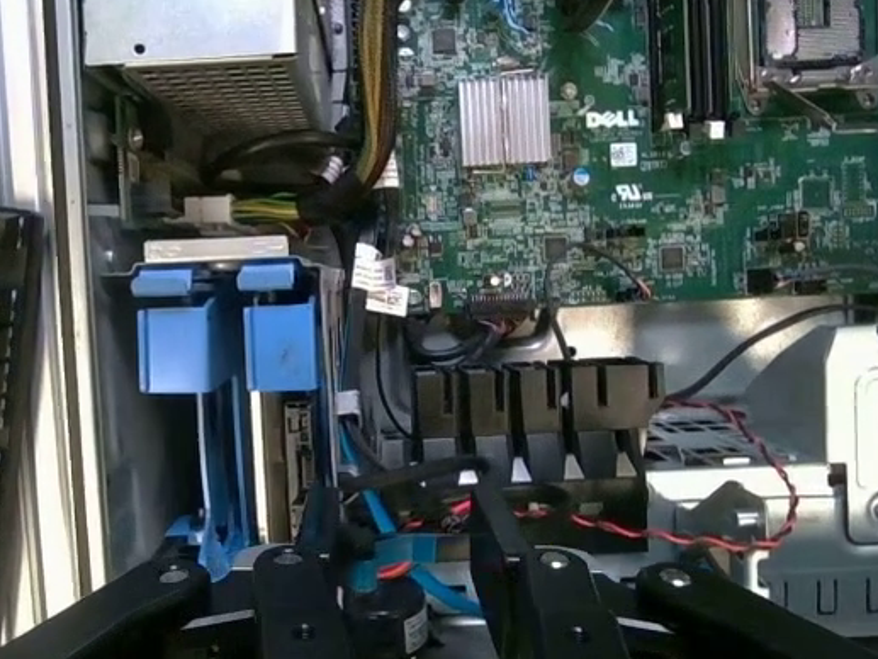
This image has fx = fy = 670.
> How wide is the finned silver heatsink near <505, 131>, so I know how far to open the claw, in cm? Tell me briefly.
Edge to edge, the finned silver heatsink near <505, 131> spans 4.4cm.
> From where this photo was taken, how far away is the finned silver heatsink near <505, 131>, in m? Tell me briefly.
Seen from the camera, the finned silver heatsink near <505, 131> lies at a depth of 0.327m.
